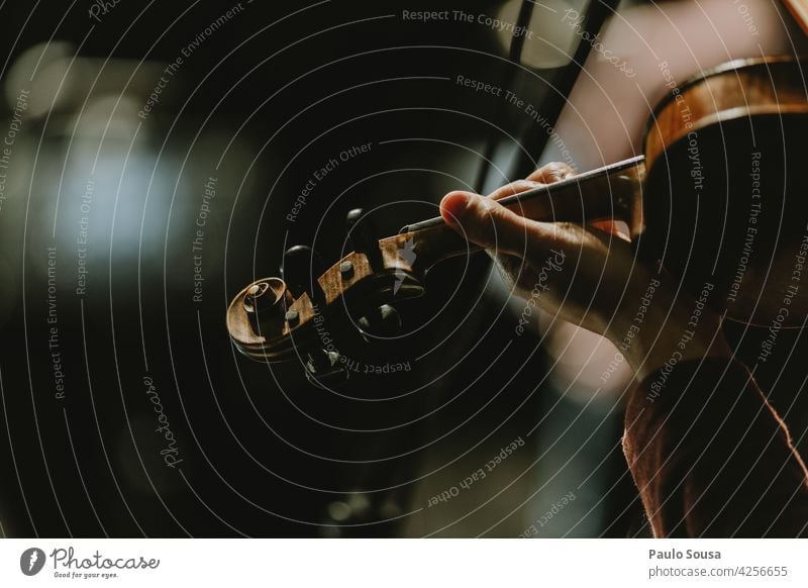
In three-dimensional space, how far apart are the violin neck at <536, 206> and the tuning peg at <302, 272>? About 117 millimeters apart.
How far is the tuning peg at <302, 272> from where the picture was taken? Depth: 355 millimeters.
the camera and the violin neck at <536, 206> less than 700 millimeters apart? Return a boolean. true
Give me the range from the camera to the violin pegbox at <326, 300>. Close to 363 millimeters.
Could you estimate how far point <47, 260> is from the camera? The camera is 387 millimeters from point <47, 260>.
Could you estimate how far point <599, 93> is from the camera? Point <599, 93> sits about 401 millimeters away.
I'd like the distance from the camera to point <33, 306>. It's about 387 millimeters away.
